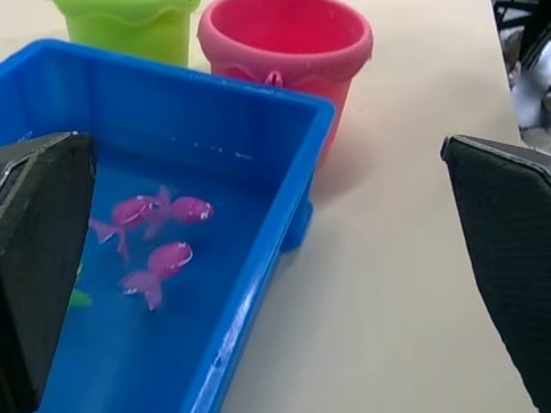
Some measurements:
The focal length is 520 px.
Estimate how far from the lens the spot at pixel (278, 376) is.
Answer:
9.2 inches
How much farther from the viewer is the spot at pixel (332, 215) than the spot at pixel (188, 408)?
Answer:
6.8 inches
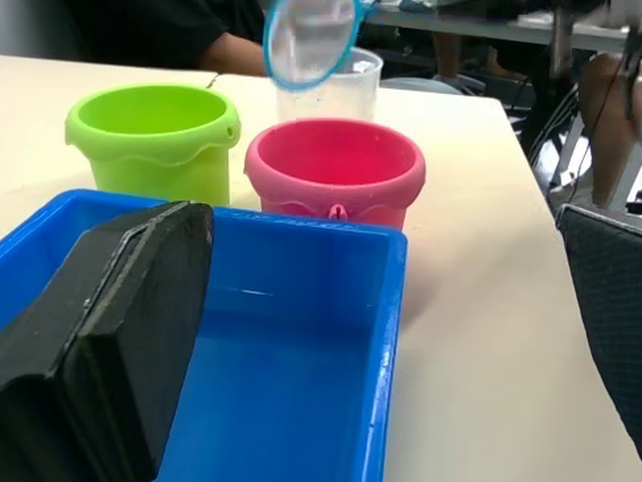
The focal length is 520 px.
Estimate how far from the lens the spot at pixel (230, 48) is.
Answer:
37.9 inches
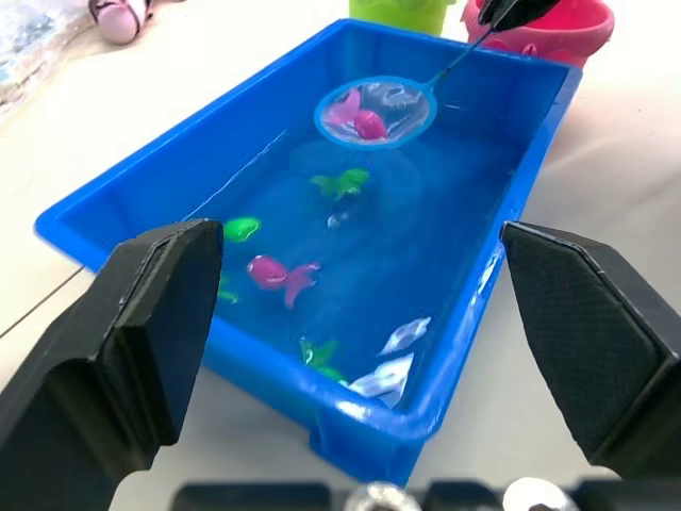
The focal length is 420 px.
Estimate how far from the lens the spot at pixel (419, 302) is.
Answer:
8.6 inches
